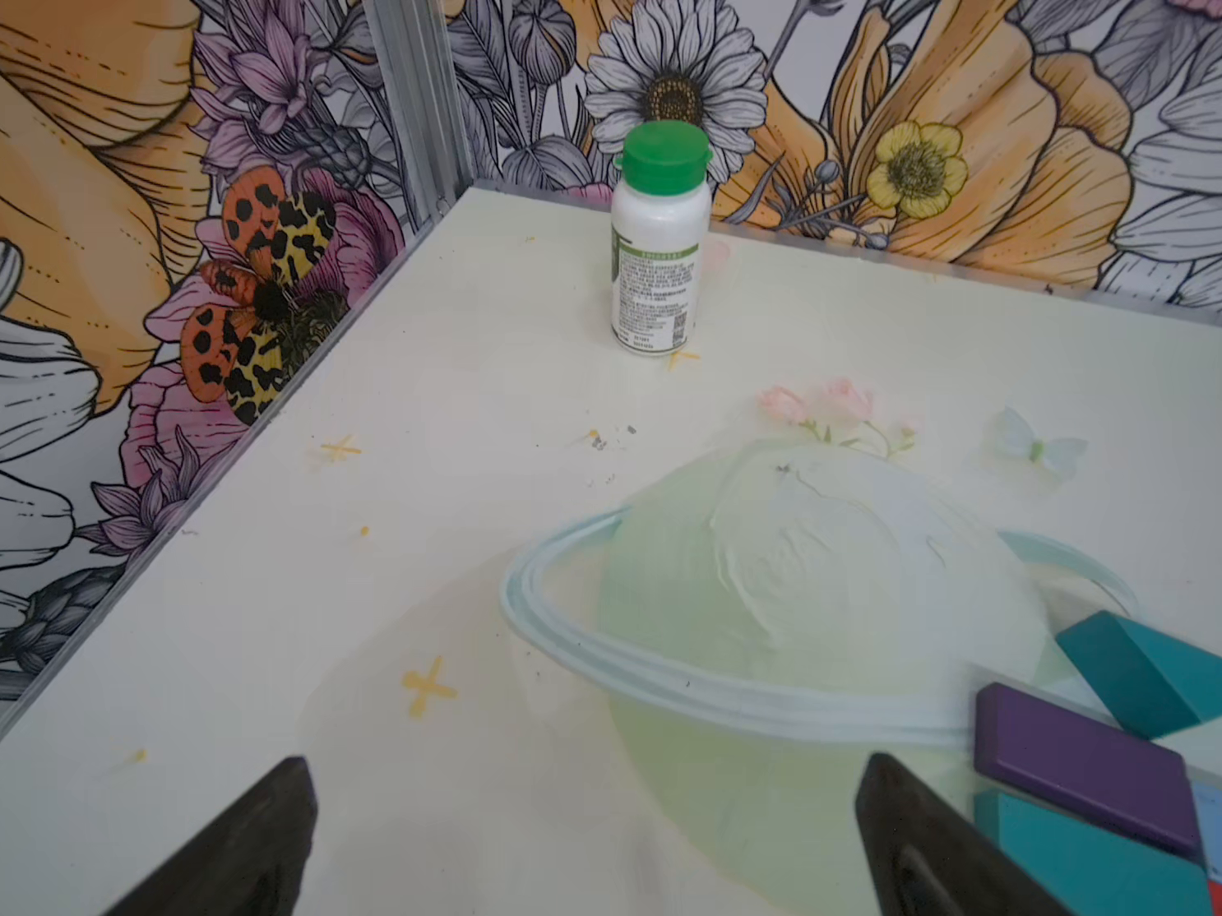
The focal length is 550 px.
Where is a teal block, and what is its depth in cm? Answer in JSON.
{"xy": [1166, 687], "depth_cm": 19.9}
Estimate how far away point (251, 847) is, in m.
0.078
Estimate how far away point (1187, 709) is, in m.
0.194
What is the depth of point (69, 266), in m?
0.239
